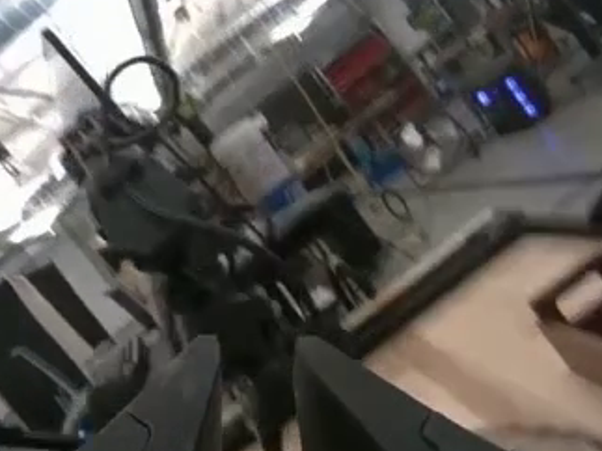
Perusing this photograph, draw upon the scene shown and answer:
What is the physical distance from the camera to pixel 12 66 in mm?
4113

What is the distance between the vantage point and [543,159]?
4102 millimetres

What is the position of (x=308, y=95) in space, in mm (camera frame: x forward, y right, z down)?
(4829, 35, -1004)

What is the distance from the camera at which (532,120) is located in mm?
4791

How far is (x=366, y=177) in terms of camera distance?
16.181 feet

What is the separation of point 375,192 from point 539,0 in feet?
5.635

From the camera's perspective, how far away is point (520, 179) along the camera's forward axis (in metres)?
4.013

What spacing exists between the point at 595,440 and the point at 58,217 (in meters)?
4.544

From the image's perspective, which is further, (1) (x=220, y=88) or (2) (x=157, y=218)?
(1) (x=220, y=88)

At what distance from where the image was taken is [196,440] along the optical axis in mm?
66

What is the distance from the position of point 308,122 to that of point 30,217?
2285 mm

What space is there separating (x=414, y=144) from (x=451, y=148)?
273mm

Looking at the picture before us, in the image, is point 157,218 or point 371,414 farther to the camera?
point 157,218

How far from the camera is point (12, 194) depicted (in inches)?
171.70

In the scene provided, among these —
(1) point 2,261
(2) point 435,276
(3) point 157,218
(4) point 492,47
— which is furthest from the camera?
(4) point 492,47

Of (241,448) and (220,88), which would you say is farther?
(220,88)

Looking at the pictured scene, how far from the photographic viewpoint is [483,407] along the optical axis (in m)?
0.528

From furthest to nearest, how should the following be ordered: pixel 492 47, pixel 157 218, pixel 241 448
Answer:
pixel 492 47 → pixel 241 448 → pixel 157 218

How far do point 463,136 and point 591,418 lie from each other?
15.055ft

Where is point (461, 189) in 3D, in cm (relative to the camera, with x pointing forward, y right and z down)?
(463.6, 112.7, -25.6)

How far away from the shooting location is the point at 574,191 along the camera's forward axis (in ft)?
11.109

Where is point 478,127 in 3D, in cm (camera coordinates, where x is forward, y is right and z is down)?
(482.5, 128.7, -72.4)

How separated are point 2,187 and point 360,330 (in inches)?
167.50
